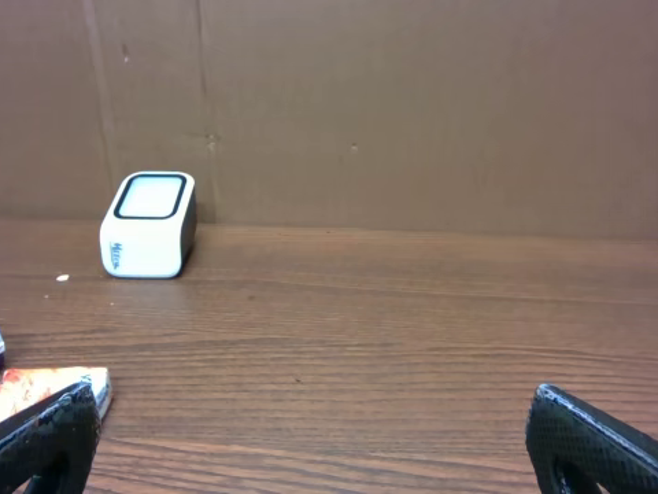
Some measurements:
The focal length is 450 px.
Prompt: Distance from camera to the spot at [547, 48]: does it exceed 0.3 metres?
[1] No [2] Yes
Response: [2] Yes

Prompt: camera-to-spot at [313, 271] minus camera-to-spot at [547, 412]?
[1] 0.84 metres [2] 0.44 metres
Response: [2] 0.44 metres

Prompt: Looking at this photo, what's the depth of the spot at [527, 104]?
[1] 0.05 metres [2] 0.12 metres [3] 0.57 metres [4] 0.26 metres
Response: [3] 0.57 metres

